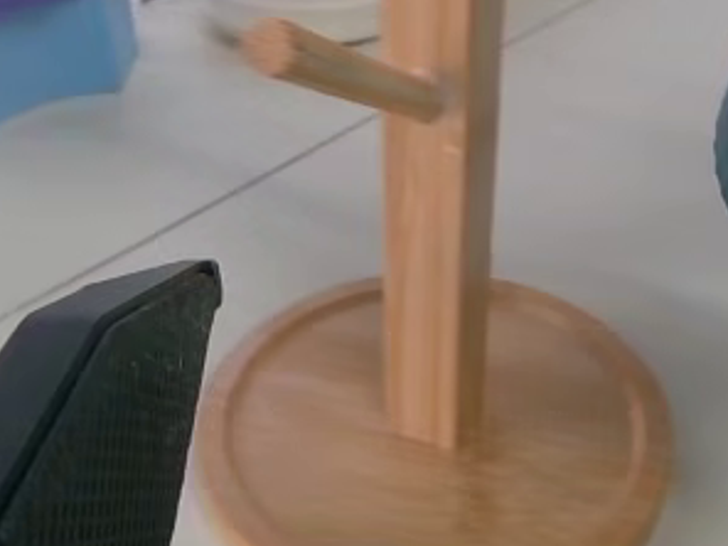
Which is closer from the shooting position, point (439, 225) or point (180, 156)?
point (439, 225)

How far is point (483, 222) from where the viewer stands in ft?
0.765

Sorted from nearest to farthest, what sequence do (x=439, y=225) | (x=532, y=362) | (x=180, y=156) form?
(x=439, y=225) < (x=532, y=362) < (x=180, y=156)

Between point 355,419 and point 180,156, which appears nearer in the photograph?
point 355,419

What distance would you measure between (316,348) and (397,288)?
0.066 meters

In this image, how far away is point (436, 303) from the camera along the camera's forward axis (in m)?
0.242

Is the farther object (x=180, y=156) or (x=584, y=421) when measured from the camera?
(x=180, y=156)

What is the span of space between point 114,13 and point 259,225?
15.2 centimetres

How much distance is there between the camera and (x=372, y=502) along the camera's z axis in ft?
0.847

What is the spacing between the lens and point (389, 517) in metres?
0.254

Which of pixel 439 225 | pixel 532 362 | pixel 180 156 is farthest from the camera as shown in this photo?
pixel 180 156

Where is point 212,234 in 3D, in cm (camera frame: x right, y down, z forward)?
(-5.6, -1.5, 37.4)

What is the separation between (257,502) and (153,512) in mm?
178

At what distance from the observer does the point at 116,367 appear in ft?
0.259

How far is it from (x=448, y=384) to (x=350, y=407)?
3.9 cm

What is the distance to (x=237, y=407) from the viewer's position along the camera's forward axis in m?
0.289

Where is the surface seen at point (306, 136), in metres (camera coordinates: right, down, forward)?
(-0.025, -0.060, 0.430)

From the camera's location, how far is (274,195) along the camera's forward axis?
39.5cm

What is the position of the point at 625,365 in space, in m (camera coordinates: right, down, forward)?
(0.079, 0.028, 0.289)

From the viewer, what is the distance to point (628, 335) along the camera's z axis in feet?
1.025

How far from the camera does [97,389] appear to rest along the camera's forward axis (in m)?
0.075

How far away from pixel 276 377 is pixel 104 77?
225mm

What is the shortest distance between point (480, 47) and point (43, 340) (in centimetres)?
15.0
